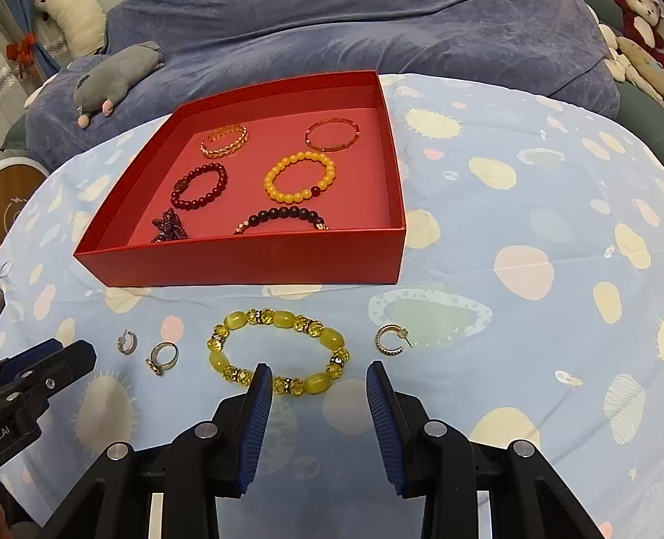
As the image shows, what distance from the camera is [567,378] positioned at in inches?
5.23

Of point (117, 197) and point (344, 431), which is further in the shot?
point (117, 197)

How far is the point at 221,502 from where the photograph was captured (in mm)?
119

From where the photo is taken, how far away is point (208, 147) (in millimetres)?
314

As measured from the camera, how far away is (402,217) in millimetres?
148

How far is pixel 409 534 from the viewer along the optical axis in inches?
4.02

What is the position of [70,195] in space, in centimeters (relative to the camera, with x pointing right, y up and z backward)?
(-40.8, 13.0, -33.7)

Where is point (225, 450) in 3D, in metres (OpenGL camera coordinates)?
(-0.029, -0.049, -0.068)

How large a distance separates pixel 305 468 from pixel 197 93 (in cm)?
95.0

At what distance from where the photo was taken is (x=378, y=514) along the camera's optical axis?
0.11m

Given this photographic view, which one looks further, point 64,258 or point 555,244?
point 64,258

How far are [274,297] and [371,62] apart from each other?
2.530 feet

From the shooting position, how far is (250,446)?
7.6 centimetres

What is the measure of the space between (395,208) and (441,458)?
14.8 cm

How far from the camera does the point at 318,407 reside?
14.7 cm

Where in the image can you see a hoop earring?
(391,341)

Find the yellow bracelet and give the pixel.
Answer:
(278, 351)

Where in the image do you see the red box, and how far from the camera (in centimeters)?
(239, 262), 17.3 centimeters

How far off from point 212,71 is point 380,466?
1.00 metres

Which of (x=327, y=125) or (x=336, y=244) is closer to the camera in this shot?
(x=336, y=244)
